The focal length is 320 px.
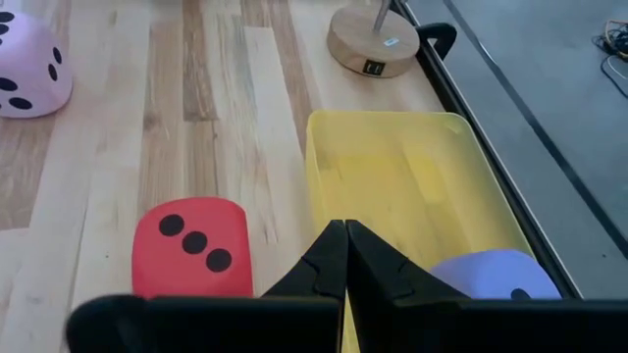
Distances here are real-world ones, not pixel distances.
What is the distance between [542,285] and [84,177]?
42.5cm

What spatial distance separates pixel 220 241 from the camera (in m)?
0.227

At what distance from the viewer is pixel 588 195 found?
161.1cm

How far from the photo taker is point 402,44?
47.7cm

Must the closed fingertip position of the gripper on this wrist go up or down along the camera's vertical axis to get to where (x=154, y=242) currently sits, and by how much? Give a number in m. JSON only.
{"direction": "down", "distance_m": 0.026}

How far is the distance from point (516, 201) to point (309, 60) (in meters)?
0.333

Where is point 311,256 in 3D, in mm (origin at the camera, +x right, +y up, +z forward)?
(-1, -19, 76)

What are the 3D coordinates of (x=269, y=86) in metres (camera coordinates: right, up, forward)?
(-0.062, 0.121, 0.430)

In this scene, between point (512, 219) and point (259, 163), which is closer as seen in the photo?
point (512, 219)

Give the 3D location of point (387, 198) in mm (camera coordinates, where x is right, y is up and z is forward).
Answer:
(82, -25, 368)

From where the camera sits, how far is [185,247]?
22.1 cm

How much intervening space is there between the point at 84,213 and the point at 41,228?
0.034 meters

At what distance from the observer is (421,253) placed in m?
0.339

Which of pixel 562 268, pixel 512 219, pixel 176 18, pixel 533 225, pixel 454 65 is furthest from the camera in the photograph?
pixel 454 65

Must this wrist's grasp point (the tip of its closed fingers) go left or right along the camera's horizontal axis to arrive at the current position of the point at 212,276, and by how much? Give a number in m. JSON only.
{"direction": "left", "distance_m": 0.080}

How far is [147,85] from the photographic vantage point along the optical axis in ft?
1.291

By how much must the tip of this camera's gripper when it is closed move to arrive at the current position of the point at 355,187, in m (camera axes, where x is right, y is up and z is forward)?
(0.036, 0.006, 0.259)

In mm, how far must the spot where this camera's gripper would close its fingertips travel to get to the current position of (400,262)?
37

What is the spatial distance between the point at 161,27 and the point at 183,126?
186 millimetres

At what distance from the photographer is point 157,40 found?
0.438 meters

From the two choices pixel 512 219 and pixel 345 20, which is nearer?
pixel 512 219

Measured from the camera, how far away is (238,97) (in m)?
0.409

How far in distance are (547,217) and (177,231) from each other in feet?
5.694

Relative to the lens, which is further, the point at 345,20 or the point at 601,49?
the point at 601,49

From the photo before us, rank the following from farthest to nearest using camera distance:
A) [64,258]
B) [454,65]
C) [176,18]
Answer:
[454,65]
[176,18]
[64,258]

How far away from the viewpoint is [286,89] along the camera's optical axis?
1.417 feet
